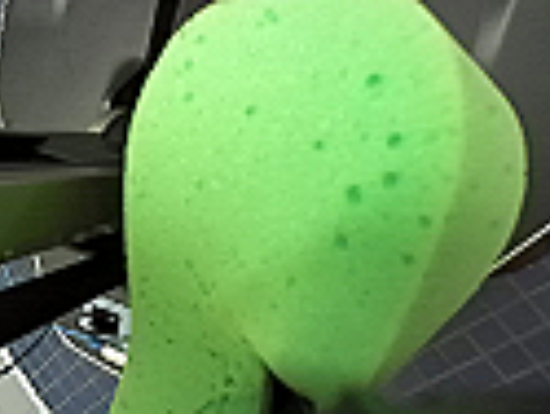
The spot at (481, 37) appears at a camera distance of 0.361 metres.
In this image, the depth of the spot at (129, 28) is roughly 0.427 metres.
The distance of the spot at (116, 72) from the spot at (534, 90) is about 0.415 metres.
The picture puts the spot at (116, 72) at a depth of 0.432 metres.
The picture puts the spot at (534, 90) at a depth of 0.350 metres.
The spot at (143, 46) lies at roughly 0.427 metres from the camera.
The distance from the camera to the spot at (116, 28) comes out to 0.429 metres.
